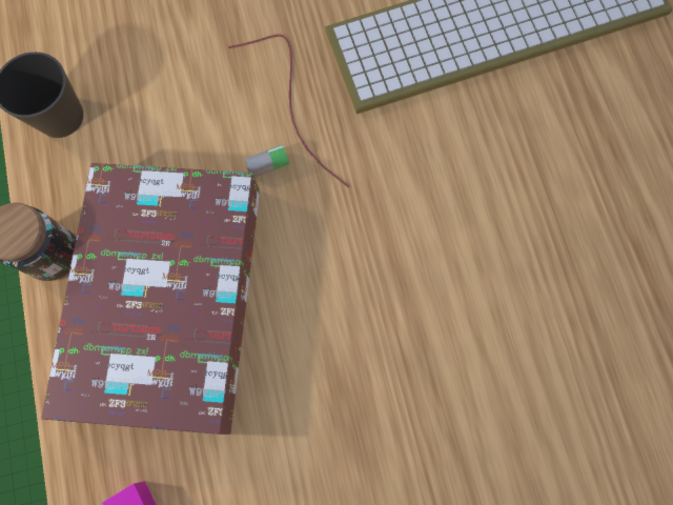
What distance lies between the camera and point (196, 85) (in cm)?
86.3

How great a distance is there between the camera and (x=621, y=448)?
723 mm

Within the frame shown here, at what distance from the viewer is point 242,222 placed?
0.747m

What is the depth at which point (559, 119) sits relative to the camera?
0.830 metres

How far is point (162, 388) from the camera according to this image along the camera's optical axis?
0.701 meters

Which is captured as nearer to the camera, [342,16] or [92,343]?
[92,343]

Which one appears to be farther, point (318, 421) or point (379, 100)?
point (379, 100)

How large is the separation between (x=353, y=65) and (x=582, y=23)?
30.0cm

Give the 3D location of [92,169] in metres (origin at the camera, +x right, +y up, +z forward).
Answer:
(-0.288, 0.097, 0.772)

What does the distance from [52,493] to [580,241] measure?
677 mm

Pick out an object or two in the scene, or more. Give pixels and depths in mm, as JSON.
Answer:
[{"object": "cup", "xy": [37, 92], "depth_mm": 841}, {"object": "box", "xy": [156, 300], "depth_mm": 727}, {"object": "battery", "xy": [267, 161], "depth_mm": 804}]

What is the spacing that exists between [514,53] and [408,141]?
0.180 meters

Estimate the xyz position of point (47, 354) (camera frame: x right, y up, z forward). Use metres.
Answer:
(-0.342, -0.120, 0.776)

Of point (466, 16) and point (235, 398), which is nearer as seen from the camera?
point (235, 398)

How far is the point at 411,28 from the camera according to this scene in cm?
85.5

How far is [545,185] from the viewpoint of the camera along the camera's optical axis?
2.649 feet

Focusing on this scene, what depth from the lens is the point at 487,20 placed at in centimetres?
85.3

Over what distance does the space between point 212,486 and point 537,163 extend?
21.41 inches
